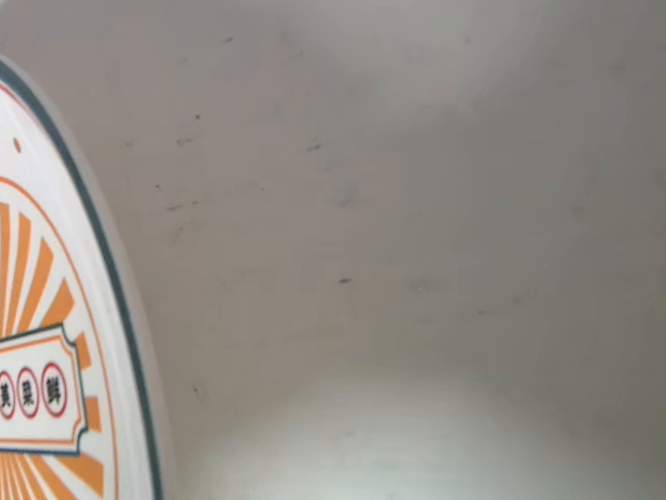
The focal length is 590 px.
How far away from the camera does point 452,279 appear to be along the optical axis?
123 millimetres

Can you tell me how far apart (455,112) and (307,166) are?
31 millimetres

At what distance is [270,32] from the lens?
13.2 centimetres

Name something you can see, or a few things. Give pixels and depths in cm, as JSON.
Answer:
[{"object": "white orange-sunburst plate", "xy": [8, 343], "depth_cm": 14.2}]

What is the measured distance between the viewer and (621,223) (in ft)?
0.376

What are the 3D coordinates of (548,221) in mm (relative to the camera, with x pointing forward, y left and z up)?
(118, -35, 5)

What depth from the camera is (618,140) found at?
114 millimetres

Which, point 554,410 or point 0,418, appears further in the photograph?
point 0,418

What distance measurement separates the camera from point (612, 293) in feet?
0.379

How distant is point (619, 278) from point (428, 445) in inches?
1.72

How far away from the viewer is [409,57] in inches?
4.85

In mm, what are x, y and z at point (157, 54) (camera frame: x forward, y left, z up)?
(142, 44, 46)

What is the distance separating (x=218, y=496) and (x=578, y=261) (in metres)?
0.090

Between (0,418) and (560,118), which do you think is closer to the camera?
(560,118)

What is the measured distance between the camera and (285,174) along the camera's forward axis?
0.132 metres

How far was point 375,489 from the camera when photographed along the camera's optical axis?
0.130 meters
